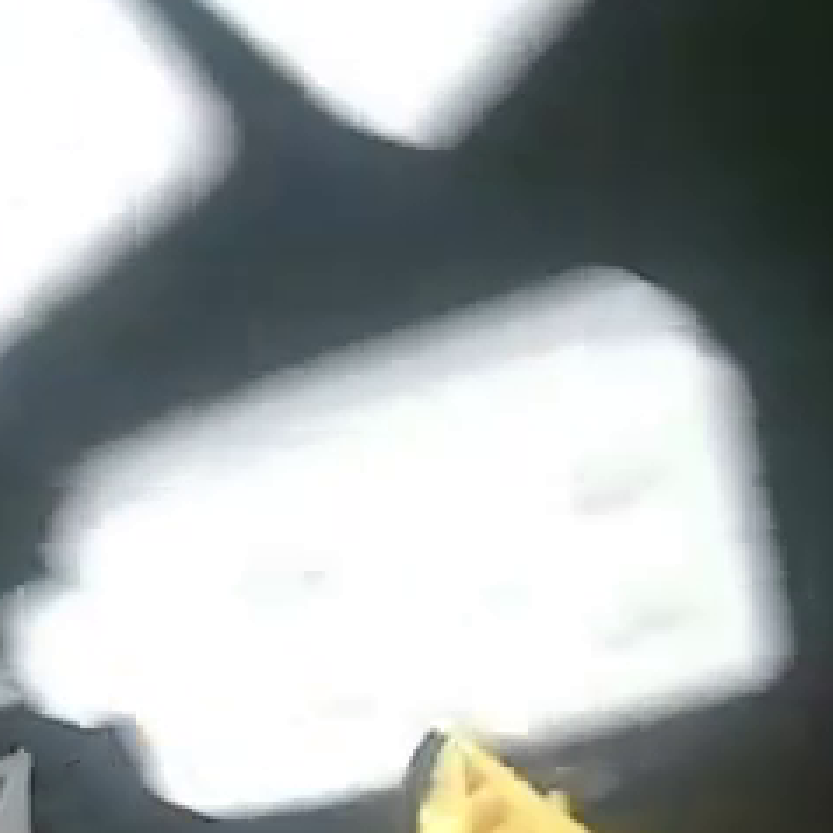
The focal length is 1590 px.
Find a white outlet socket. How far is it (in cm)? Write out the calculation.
Location: (428, 551)
Edge pixels: (15, 667), (756, 456)
Size in the image = √((756 − 15)² + (667 − 456)²) = 770 px
Physical size ≈ 6.6 cm
Depth = focal length × physical size ÷ size in the image = 1590 × 6.6 ÷ 770 = 13.6 cm
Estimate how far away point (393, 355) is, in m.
0.13
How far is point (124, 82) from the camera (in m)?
0.11
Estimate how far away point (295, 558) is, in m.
0.14
